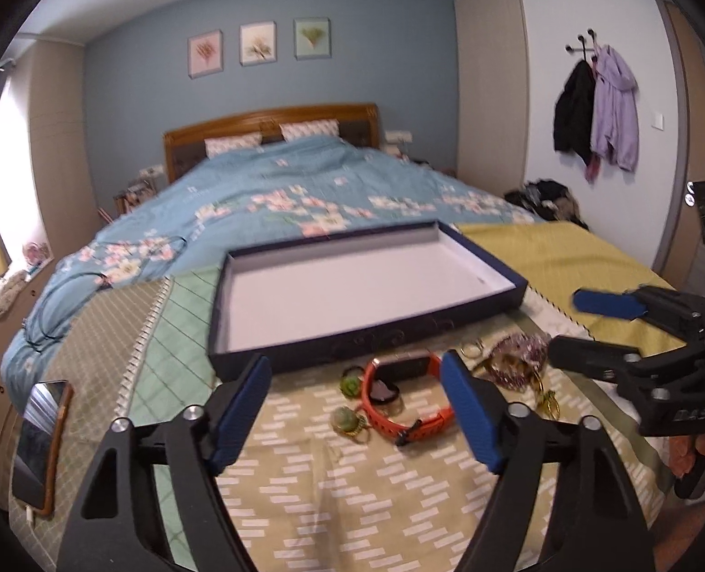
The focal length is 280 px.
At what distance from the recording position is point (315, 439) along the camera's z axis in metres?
0.16

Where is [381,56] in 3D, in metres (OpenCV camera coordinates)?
(0.246, -1.992, 1.816)

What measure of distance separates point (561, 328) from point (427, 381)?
16.3cm

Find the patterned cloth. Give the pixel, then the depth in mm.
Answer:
(353, 512), 115 mm

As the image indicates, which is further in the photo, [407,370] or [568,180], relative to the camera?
[568,180]

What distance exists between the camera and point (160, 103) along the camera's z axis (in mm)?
1561

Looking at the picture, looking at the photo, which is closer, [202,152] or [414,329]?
[414,329]

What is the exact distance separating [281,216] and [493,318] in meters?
0.53

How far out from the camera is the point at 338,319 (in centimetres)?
25.9

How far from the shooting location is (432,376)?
19.9 cm

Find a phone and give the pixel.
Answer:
(42, 439)

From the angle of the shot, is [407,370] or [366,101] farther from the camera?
[366,101]

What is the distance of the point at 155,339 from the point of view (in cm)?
23.0

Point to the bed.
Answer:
[307, 194]

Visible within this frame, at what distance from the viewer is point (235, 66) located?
62.99 inches

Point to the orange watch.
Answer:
(398, 421)

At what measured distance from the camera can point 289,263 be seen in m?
0.35

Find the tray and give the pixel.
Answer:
[512,285]

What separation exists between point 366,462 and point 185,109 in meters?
2.60

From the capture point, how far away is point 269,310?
27.2 cm

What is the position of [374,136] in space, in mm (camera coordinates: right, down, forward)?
(182, -1260, 2126)

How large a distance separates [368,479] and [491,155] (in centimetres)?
251.9
